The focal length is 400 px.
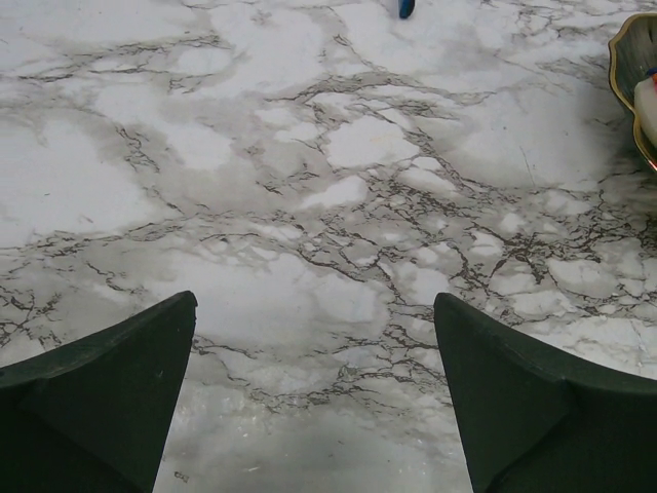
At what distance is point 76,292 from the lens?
0.636ft

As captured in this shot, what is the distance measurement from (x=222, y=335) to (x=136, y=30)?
226mm

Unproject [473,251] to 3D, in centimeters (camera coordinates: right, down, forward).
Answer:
(8.0, 0.0, 22.5)

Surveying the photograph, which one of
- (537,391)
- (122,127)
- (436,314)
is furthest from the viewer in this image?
(122,127)

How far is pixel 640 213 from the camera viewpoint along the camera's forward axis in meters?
0.249

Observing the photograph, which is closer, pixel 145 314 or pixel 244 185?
pixel 145 314

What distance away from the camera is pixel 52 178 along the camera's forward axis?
0.219 m

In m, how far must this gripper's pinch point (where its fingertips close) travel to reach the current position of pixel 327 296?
0.057

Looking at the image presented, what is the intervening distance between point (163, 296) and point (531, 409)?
17.1cm

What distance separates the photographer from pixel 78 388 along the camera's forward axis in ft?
0.266

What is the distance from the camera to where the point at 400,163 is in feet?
0.810

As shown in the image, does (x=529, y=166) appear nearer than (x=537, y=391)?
No

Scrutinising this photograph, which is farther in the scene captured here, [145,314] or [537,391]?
[145,314]

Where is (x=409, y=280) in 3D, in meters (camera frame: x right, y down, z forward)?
(0.041, 0.016, 0.214)

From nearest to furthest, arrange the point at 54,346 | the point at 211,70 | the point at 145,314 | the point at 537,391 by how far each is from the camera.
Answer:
the point at 537,391, the point at 145,314, the point at 54,346, the point at 211,70

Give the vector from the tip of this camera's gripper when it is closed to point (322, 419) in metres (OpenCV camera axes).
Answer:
(0.003, 0.057, 0.031)

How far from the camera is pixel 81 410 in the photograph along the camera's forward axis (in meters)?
0.082

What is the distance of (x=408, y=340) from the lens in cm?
19.9

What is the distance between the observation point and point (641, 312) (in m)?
0.219

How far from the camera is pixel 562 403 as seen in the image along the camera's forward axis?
6.7 centimetres

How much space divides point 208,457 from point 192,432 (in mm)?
13

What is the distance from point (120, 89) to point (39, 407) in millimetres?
236

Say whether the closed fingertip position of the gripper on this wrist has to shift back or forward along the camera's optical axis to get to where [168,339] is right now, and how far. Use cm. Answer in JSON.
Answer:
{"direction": "back", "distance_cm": 2.3}

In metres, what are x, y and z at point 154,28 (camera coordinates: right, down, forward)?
(-0.124, -0.156, 0.278)

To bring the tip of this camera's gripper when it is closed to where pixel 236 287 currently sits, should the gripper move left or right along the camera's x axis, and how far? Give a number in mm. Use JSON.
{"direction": "left", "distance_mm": 41}

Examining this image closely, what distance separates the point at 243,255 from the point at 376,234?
73 millimetres

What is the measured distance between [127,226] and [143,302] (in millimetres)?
44
